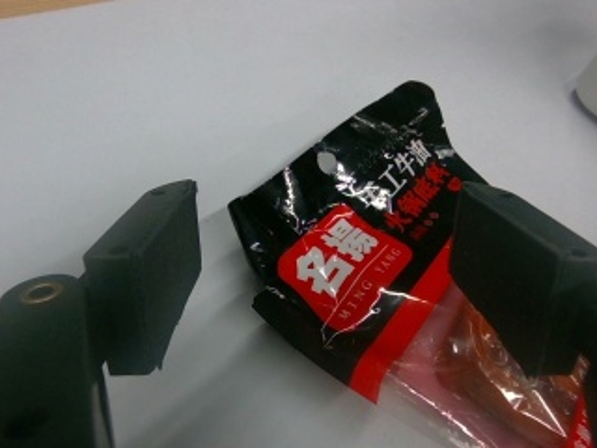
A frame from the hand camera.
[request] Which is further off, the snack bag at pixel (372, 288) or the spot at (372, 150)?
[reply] The spot at (372, 150)
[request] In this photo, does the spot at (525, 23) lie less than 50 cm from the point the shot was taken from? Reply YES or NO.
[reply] YES
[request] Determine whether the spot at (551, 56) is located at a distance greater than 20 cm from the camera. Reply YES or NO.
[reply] YES
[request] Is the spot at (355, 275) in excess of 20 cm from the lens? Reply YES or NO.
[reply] NO
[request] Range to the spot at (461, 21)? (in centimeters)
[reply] Roughly 27.0 cm
